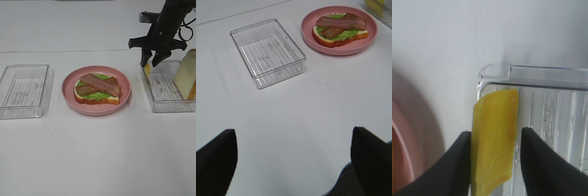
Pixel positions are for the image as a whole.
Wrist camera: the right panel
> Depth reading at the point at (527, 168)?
4.2 in
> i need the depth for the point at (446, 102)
7.6 in
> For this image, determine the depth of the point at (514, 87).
7.2 in
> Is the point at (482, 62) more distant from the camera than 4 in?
yep
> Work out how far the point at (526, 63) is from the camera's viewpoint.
7.0 in
